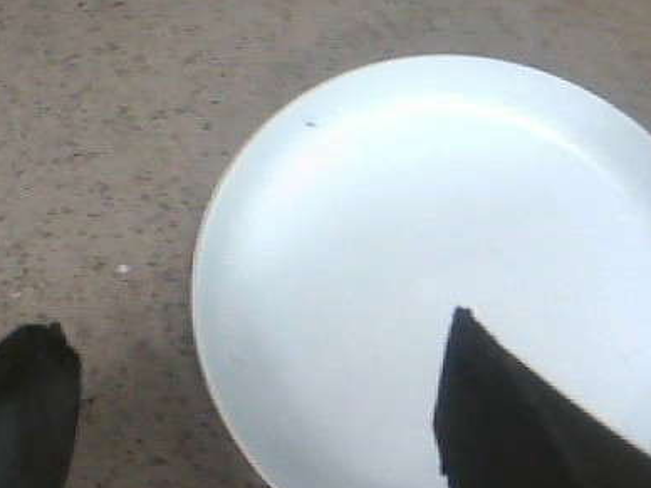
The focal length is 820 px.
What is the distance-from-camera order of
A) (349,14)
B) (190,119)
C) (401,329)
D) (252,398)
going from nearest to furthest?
(252,398)
(401,329)
(190,119)
(349,14)

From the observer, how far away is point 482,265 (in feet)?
1.002

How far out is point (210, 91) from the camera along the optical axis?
0.321 meters

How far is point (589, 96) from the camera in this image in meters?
0.313

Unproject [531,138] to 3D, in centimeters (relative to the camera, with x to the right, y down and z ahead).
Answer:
(7.8, -4.0, 31.9)

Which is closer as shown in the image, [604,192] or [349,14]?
[604,192]

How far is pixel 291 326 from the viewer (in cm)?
28.8

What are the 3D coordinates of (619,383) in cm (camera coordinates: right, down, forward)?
(10.0, 4.7, 29.6)

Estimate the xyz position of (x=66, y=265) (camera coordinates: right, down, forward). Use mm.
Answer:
(-92, 8, 289)

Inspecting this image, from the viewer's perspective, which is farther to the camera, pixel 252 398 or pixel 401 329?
pixel 401 329

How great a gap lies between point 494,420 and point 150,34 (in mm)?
263

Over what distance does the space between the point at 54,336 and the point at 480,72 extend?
0.237m

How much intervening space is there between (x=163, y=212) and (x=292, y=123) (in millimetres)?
58

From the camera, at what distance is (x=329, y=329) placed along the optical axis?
29.0 cm

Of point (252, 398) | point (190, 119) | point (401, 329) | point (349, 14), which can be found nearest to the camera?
point (252, 398)

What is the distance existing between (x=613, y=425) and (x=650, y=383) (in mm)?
20

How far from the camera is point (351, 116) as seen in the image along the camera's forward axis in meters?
0.311

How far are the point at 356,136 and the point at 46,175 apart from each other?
118 millimetres

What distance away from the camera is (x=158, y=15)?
1.084 feet

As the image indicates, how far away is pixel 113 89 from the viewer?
316mm

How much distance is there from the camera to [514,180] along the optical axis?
12.53 inches

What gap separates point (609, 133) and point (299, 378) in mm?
147

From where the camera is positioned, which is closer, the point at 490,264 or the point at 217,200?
the point at 217,200
